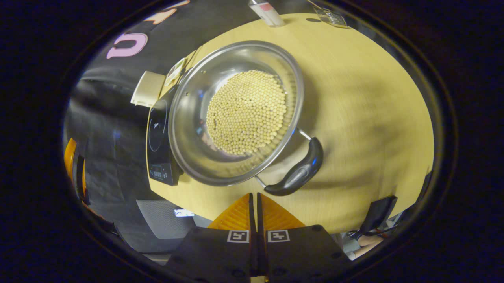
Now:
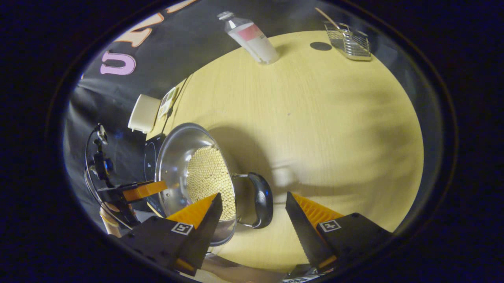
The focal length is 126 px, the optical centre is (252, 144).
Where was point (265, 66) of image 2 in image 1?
[277, 28]
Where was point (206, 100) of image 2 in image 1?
hidden
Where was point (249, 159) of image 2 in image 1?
hidden
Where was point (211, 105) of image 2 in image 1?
hidden
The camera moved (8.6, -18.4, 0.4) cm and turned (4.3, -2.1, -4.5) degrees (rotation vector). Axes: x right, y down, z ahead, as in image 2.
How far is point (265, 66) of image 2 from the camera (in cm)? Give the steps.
Same point in image 1: (277, 28)
Lens distortion: too large to triangulate
Depth by eye ≈ 25.1 cm
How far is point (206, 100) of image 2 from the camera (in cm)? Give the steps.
Same point in image 1: hidden, so can't triangulate
Depth by eye ≈ 33.5 cm
